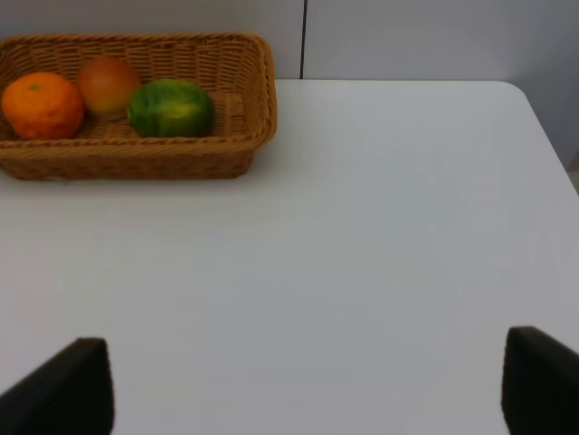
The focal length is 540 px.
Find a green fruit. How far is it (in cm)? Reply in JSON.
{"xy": [167, 108], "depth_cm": 52.0}
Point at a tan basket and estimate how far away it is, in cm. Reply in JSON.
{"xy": [230, 65], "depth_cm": 63.2}
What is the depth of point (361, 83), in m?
0.677
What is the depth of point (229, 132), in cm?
59.0
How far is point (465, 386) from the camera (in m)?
0.399
